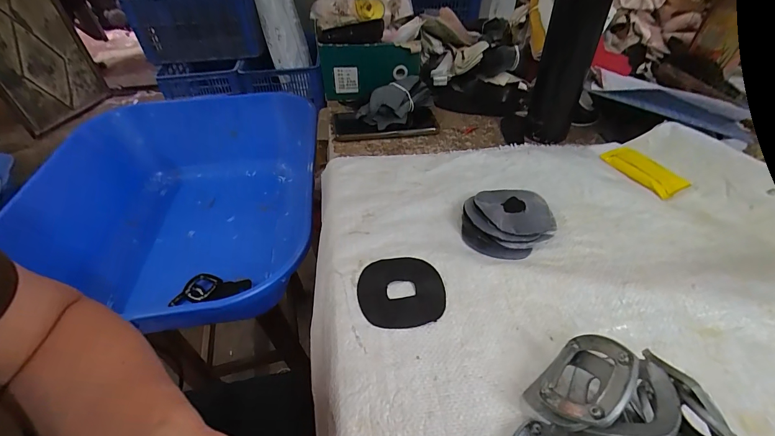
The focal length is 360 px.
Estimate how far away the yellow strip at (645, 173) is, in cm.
47.5
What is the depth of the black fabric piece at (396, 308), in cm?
34.0
